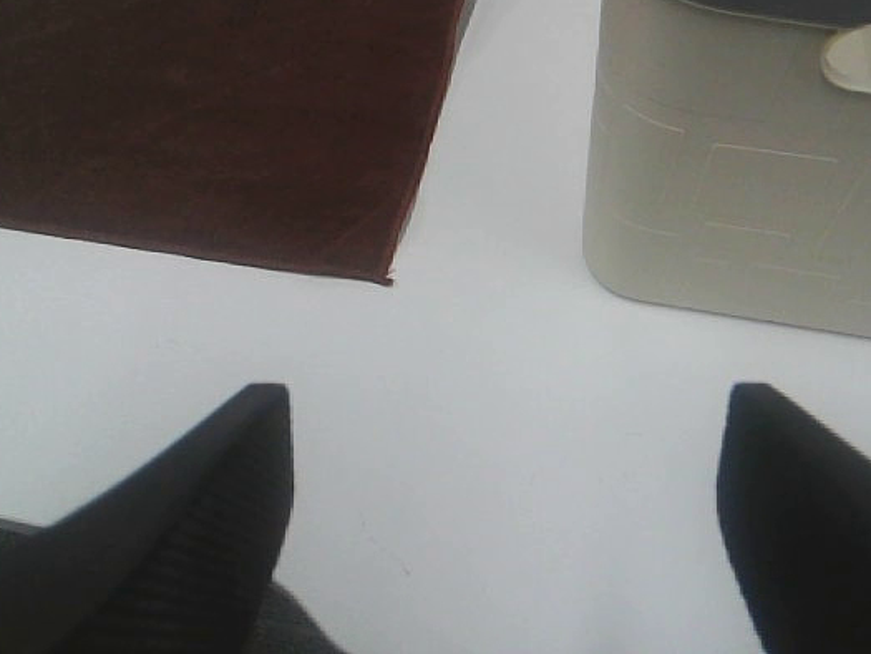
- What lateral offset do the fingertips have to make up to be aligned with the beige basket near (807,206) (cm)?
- 13 cm right
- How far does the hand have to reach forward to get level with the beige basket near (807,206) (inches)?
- 8 in
